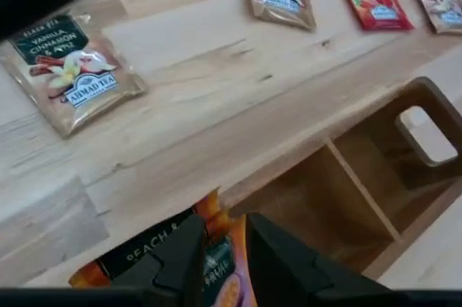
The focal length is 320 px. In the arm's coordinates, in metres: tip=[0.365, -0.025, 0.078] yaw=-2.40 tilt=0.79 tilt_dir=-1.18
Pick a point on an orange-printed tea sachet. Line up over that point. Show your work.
Orange-printed tea sachet: at (220, 282)
Where the gripper would land: (206, 239)
Gap right in the picture: about 0.006 m
Gap up in the picture: about -0.016 m
Picture right, in the arm's axes = (cos(yaw), sin(yaw)) = (cos(-2.40), sin(-2.40)) = (-0.737, -0.675)
Picture up, in the arm's axes = (-sin(yaw), cos(yaw)) = (0.675, -0.737)
Move = gap right * picture right + gap up * picture up = 0.006 * (-0.737, -0.675) + (-0.016) * (0.675, -0.737) = (-0.015, 0.008) m
New position = tip + move = (0.365, -0.025) + (-0.015, 0.008) = (0.350, -0.017) m
Distance to move = sqrt((-0.015)^2 + 0.008^2) = 0.017 m
Lined up before the move (within 0.02 m)? 0.017 < 0.02, so yes
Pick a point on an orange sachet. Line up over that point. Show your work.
Orange sachet: at (224, 263)
Where the gripper would land: (206, 239)
Gap right in the picture: about 0.007 m
Gap up in the picture: about -0.010 m
Picture right, in the arm's axes = (cos(yaw), sin(yaw)) = (cos(-2.40), sin(-2.40)) = (-0.737, -0.675)
Picture up, in the arm's axes = (-sin(yaw), cos(yaw)) = (0.675, -0.737)
Move = gap right * picture right + gap up * picture up = 0.007 * (-0.737, -0.675) + (-0.010) * (0.675, -0.737) = (-0.012, 0.003) m
New position = tip + move = (0.365, -0.025) + (-0.012, 0.003) = (0.353, -0.022) m
Distance to move = sqrt((-0.012)^2 + 0.003^2) = 0.012 m
Lined up before the move (within 0.02 m)? 0.012 < 0.02, so yes
